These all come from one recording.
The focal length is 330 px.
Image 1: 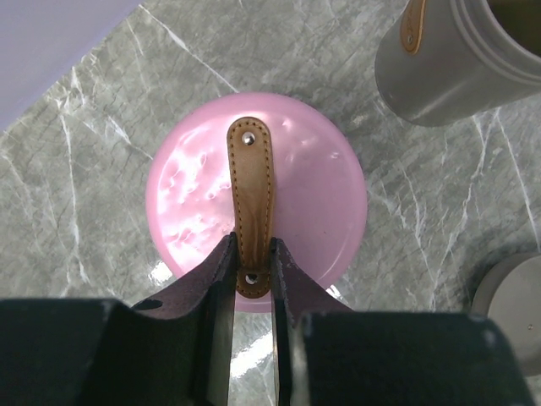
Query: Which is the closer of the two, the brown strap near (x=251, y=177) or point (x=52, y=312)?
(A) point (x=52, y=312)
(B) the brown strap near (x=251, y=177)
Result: (A)
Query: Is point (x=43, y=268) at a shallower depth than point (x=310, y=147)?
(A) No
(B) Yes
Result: (A)
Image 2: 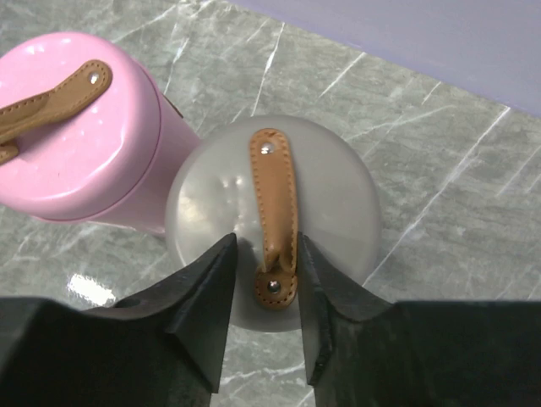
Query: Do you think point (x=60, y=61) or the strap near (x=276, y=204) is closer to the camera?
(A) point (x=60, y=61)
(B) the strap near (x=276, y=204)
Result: (B)
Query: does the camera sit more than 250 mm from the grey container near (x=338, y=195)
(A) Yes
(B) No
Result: (B)
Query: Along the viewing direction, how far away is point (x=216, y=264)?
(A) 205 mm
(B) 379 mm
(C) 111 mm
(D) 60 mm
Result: (C)
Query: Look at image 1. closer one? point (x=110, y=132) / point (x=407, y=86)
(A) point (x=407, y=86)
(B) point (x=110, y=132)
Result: (A)
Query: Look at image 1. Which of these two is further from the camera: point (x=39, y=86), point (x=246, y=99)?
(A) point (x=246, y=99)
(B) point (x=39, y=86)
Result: (B)
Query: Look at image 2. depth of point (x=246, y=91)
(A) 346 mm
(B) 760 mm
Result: (A)
